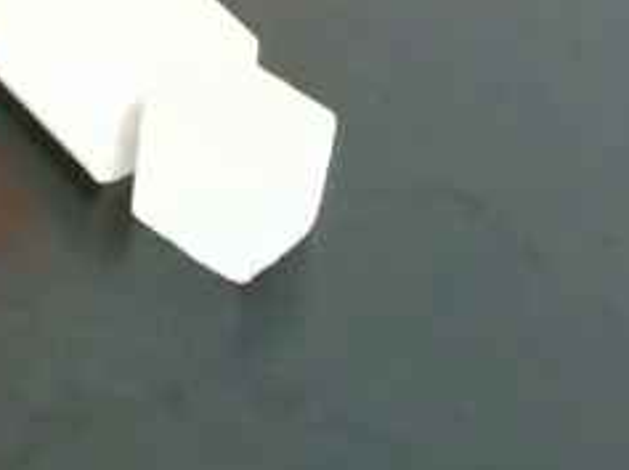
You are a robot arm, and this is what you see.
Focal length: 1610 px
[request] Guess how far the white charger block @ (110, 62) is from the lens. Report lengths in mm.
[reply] about 345 millimetres
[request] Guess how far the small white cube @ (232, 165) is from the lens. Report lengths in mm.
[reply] about 332 millimetres
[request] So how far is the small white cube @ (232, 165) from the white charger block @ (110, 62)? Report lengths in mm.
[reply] about 39 millimetres
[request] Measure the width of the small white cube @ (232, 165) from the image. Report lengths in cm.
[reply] about 4.5 centimetres
